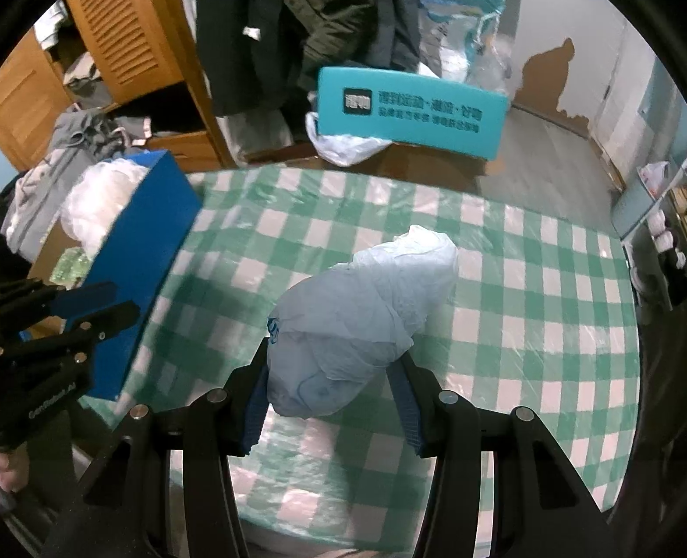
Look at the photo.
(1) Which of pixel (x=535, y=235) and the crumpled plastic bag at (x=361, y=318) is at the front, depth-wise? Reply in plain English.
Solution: The crumpled plastic bag at (x=361, y=318) is closer.
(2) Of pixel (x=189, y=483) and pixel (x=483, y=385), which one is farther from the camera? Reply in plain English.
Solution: Pixel (x=483, y=385) is farther.
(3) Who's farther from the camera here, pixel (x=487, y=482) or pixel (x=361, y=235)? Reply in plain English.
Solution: Pixel (x=361, y=235) is more distant.
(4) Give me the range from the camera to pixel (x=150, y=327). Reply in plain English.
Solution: Looks like 272 millimetres.
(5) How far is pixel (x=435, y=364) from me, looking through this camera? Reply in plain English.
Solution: Somewhere near 244 millimetres.
